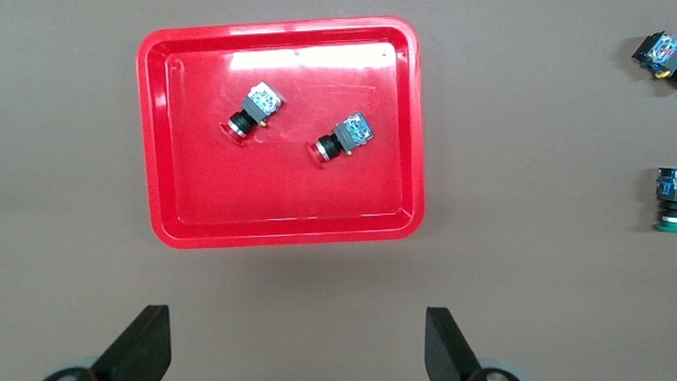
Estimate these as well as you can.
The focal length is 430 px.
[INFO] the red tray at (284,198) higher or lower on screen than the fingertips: higher
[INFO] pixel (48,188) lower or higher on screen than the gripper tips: higher
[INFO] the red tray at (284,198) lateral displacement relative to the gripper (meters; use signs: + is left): 0.043
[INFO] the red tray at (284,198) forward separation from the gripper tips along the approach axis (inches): 15.0
